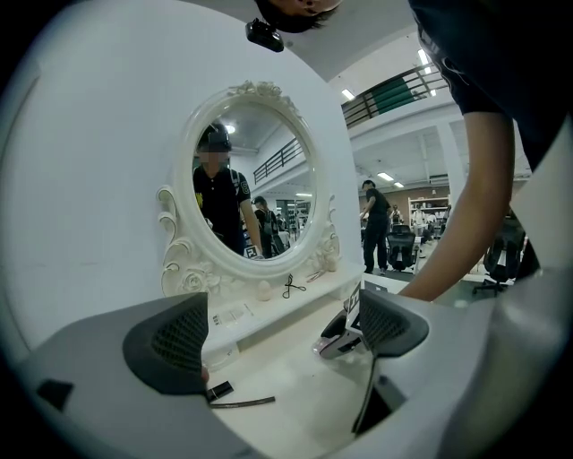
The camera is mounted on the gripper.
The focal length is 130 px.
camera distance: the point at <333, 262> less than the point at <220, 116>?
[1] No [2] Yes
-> 1
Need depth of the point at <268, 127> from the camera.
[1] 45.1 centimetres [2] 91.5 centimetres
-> 1
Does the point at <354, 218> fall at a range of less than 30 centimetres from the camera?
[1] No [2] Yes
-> 1
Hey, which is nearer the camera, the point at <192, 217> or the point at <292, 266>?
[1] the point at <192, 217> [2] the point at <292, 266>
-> 1
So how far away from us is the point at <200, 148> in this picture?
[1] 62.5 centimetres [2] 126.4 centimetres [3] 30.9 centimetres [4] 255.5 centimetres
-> 3
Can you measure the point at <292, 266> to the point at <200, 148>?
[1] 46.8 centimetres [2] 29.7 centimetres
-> 1
